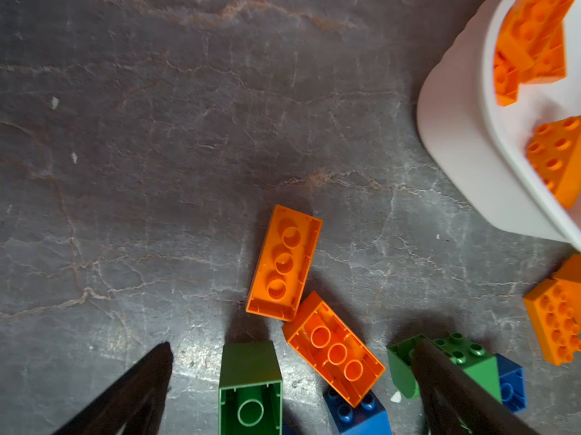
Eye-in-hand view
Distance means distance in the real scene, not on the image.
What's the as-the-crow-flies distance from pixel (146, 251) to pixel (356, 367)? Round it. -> 0.15 m.
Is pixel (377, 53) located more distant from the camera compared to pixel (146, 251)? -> Yes.
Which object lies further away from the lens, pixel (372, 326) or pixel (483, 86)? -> Pixel (372, 326).
